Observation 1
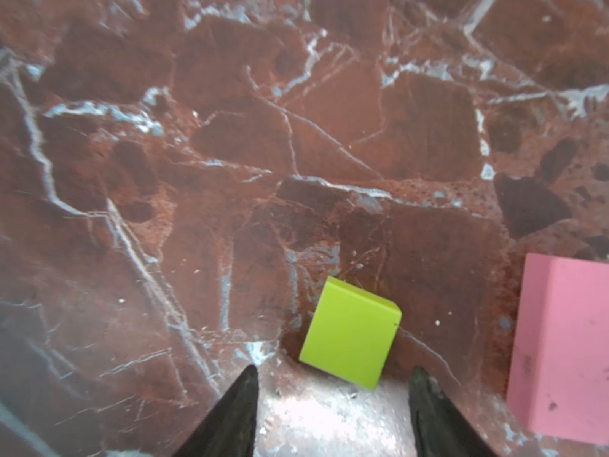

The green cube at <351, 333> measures 3 centimetres across.
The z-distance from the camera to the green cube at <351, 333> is 10 centimetres.
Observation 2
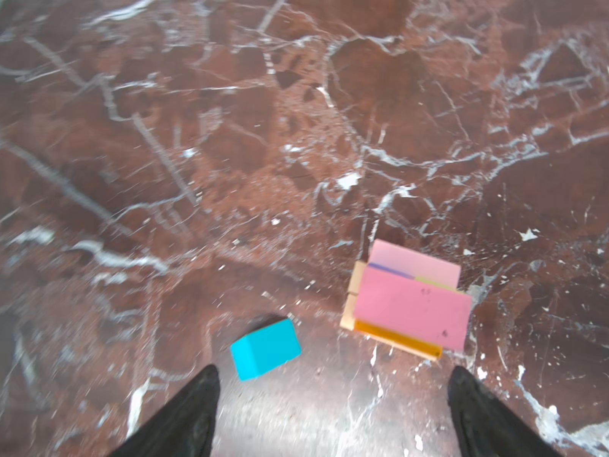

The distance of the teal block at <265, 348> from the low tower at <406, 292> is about 12 centimetres.
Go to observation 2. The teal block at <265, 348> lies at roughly 20 centimetres from the camera.
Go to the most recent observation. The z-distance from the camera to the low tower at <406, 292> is 15 centimetres.
